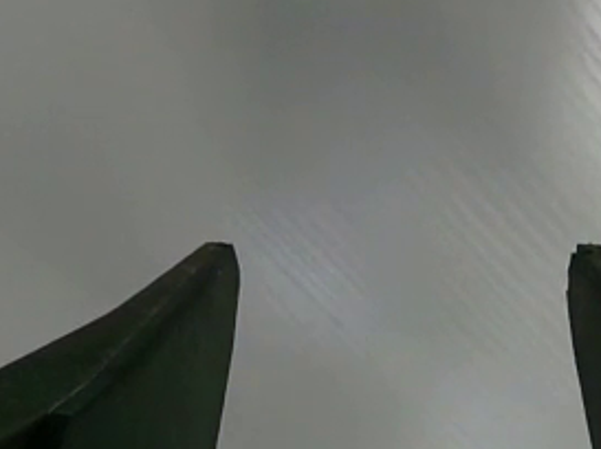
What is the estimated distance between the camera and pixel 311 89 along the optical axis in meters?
0.281

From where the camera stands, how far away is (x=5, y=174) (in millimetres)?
315

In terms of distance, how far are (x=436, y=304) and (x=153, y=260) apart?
10.0 centimetres

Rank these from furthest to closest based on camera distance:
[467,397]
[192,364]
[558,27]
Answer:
[467,397] → [558,27] → [192,364]

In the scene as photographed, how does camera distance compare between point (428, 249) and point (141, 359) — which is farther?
point (428, 249)

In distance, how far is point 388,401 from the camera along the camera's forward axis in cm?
31.2

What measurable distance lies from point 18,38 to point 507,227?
174 millimetres

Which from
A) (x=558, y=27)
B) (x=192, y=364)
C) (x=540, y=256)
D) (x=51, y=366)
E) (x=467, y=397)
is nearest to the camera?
(x=51, y=366)

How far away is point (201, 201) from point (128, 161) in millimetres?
28

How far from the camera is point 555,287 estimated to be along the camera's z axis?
285 mm

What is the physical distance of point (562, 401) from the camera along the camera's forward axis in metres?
0.298

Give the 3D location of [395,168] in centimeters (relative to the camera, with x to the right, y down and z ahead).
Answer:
(3.1, -1.9, 28.4)

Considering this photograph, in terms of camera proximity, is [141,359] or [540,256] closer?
[141,359]

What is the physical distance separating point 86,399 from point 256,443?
250 millimetres

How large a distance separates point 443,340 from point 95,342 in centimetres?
21.1

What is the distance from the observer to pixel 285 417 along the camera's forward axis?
1.061 feet

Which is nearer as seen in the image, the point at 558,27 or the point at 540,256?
the point at 558,27

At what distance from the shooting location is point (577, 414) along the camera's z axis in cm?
29.8

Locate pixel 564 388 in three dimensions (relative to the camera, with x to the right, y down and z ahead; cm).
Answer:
(9.1, 5.7, 29.6)

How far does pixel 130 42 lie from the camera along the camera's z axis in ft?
0.949

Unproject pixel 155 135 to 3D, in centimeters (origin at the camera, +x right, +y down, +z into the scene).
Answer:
(-4.8, -3.0, 29.8)

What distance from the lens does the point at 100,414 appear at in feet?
0.290
